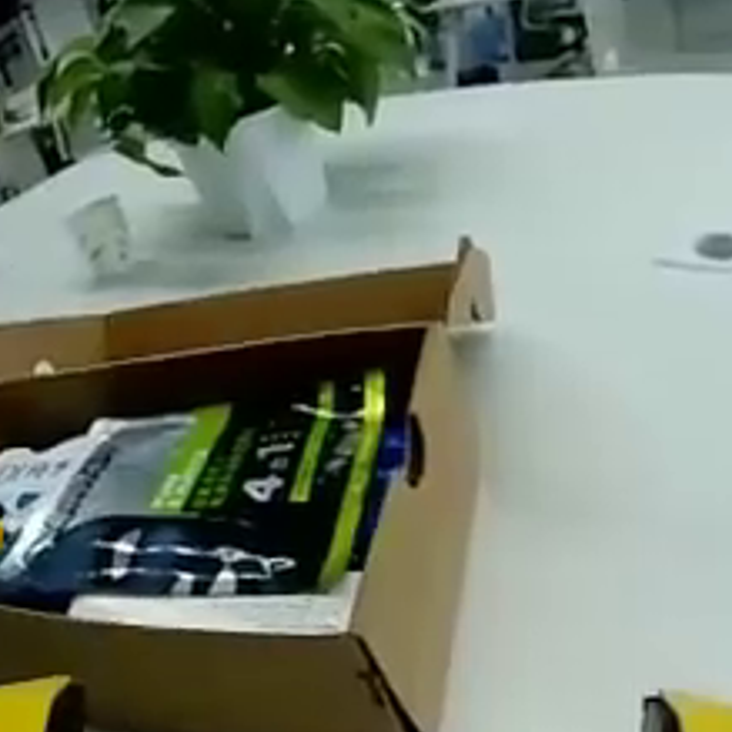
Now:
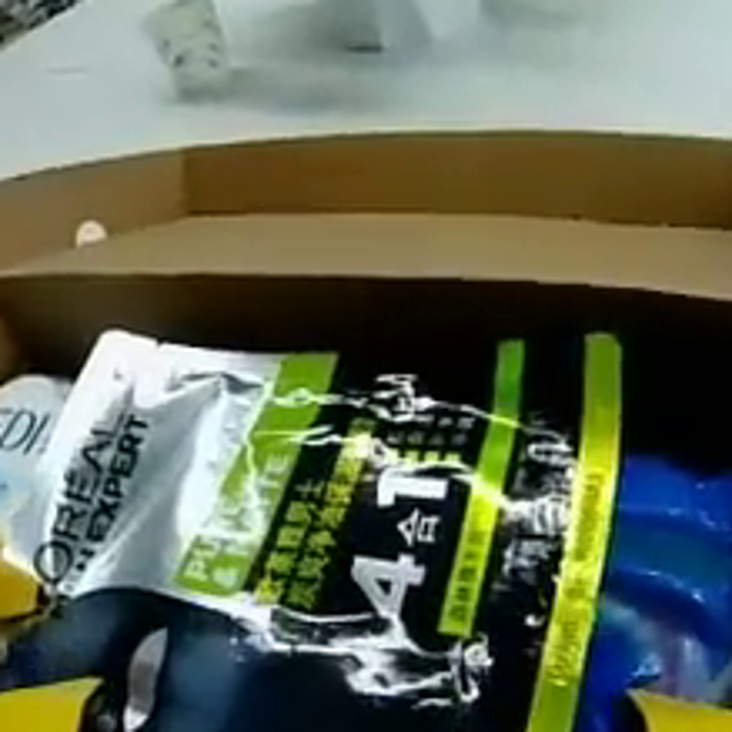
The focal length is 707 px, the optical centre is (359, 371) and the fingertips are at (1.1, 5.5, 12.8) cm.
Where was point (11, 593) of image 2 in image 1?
out of view
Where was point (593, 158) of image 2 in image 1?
[364, 288]
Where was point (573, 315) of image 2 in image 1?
[337, 356]
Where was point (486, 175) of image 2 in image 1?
[305, 306]
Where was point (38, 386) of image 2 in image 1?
[21, 453]
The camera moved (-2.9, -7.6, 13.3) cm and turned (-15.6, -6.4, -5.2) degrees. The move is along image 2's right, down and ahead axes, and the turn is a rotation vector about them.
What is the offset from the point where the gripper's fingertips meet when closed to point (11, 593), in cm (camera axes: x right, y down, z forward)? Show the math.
In image 1: out of view, so can't triangulate
Estimated depth ~ 16.2 cm
Right of the camera ~ -9.1 cm
Down from the camera ~ 5.8 cm
From the fingertips = (right, down, depth) - fingertips = (-9.1, 5.8, 16.2) - (1.1, 5.5, 12.8) = (-10.2, 0.3, 3.4) cm
Between the fingers? no
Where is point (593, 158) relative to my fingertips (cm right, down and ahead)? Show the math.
In image 1: (364, 288)
Lens distortion: too large to triangulate
Estimated depth ~ 28.1 cm
Right of the camera ~ 10.0 cm
Down from the camera ~ -9.1 cm
From the fingertips = (right, down, depth) - fingertips = (10.0, -9.1, 28.1) - (1.1, 5.5, 12.8) = (8.9, -14.6, 15.3) cm
Between the fingers? no
